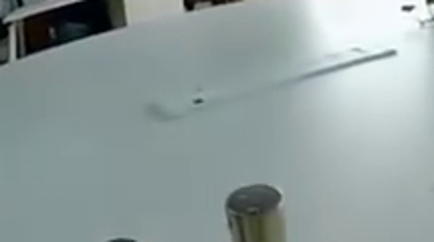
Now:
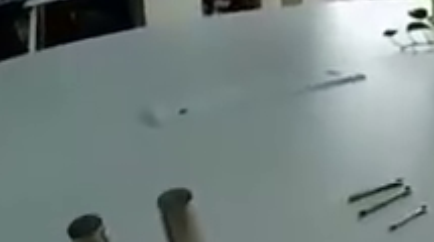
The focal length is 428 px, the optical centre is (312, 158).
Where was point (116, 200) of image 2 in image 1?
[135, 213]
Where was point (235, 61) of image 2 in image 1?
[244, 47]
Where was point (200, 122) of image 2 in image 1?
[223, 111]
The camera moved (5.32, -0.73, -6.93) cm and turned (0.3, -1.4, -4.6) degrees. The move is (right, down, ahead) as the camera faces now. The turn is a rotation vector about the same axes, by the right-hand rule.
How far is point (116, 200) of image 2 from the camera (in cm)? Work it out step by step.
In image 1: (135, 213)
Lens distortion: too large to triangulate
Depth by eye ≈ 31.9 cm
